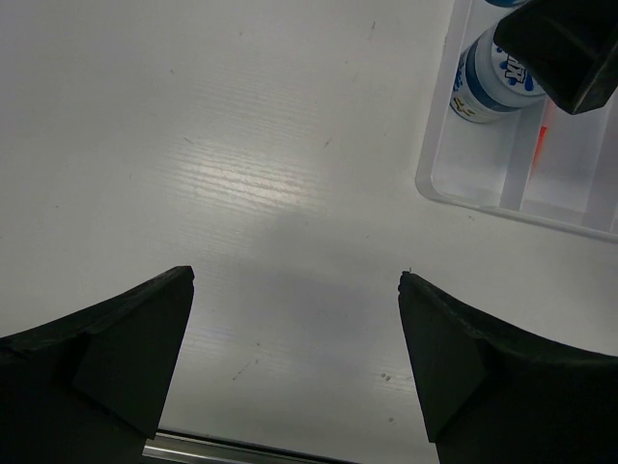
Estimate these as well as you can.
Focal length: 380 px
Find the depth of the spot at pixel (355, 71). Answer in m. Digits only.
0.32
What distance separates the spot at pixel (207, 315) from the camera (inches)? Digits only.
13
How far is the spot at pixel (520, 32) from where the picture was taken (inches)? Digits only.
8
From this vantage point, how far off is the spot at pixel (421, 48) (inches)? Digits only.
13
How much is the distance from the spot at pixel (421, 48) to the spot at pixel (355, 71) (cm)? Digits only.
6
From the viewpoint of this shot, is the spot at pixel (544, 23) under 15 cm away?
No
